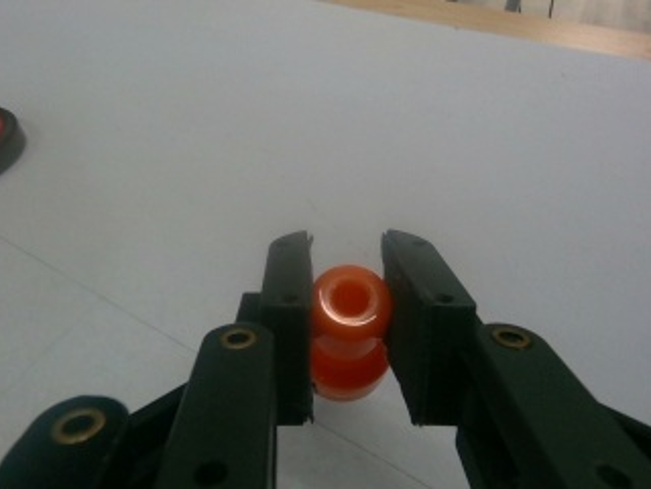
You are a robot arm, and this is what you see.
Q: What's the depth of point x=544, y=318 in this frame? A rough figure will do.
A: 17 centimetres.
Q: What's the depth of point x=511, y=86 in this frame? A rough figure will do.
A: 27 centimetres.
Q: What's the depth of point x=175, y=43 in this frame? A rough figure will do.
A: 32 centimetres.
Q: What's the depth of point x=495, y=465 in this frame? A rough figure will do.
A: 6 centimetres.
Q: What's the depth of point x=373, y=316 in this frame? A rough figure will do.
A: 9 centimetres.
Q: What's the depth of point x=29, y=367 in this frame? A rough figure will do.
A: 15 centimetres.
